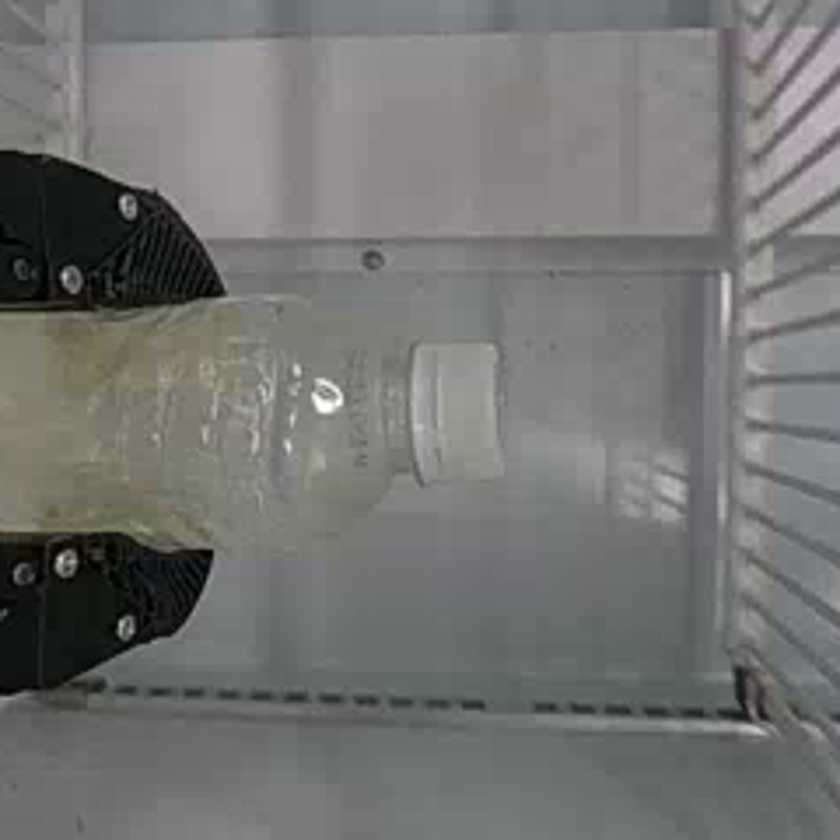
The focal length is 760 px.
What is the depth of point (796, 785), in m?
0.245
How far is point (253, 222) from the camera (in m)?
0.319
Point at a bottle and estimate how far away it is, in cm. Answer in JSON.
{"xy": [211, 425], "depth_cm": 14.5}
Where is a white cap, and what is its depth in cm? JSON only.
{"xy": [453, 369], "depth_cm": 15.7}
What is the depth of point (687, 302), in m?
0.329
